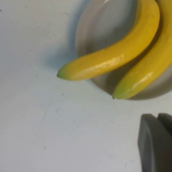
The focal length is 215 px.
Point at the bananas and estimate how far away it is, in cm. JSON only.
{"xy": [121, 53], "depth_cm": 29.3}
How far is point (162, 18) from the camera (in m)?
0.305
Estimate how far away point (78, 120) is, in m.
0.360
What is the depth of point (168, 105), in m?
0.347
